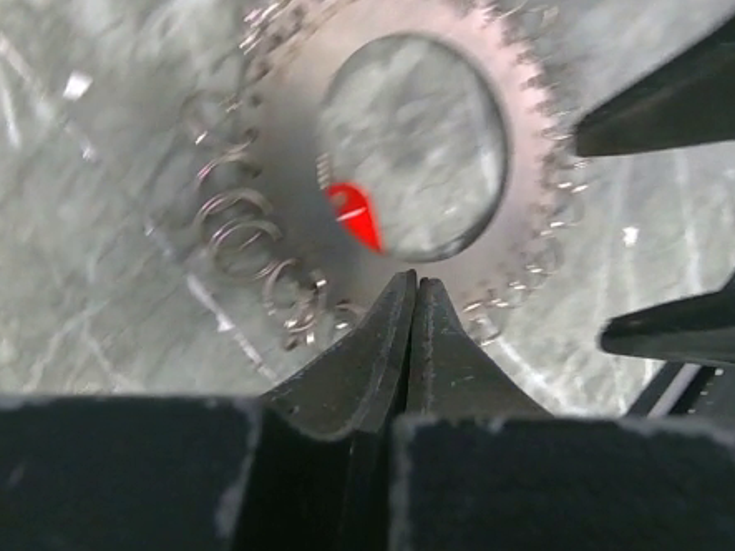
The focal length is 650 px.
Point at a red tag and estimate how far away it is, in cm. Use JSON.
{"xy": [354, 209], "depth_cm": 23.2}
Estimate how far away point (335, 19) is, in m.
0.227
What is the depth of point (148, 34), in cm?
19.6
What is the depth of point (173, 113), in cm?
20.1
